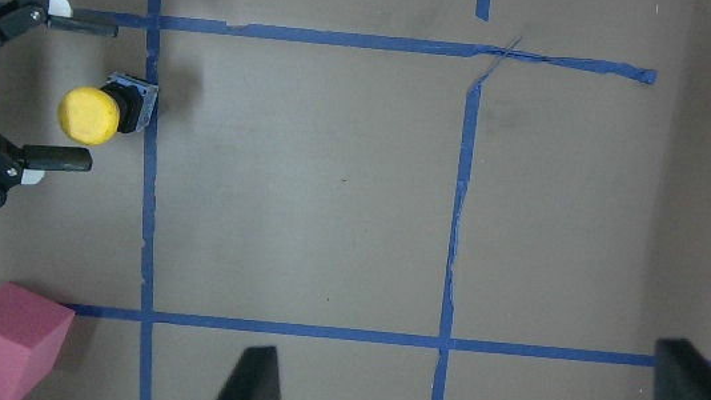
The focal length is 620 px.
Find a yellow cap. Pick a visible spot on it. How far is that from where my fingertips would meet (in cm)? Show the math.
Where the fingertips would meet: at (462, 357), depth: about 16.0 cm
Yellow cap: at (89, 115), depth: about 39.4 cm
Ahead = object depth - fingertip depth = 39.4 - 16.0 = 23.4 cm
Right of the fingertips: about -22.0 cm
Down from the fingertips: about -7.0 cm
Straight-line distance = sqrt(ahead^2 + right^2 + down^2) = sqrt(23.4^2 + (-22.0)^2 + (-7.0)^2) = 32.9 cm
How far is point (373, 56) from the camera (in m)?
0.463
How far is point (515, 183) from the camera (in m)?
0.479
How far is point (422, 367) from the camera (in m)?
0.506
